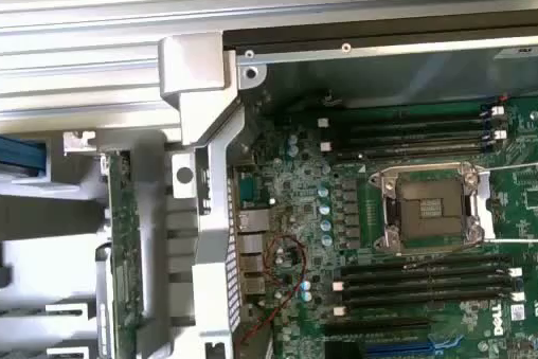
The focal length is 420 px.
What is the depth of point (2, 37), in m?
0.393
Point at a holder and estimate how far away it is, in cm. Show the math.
Location: (33, 221)
Edge pixels: (36, 198), (36, 238)
Span in pixels = 238 - 198 = 40 px
Physical span ~ 2.8 cm
Distance = focal length * physical span / span in pixels = 420 * 2.8 / 40 = 29.4 cm
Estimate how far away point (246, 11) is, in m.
0.388
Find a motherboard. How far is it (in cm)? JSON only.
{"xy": [520, 199], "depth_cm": 36.2}
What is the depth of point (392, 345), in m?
0.355
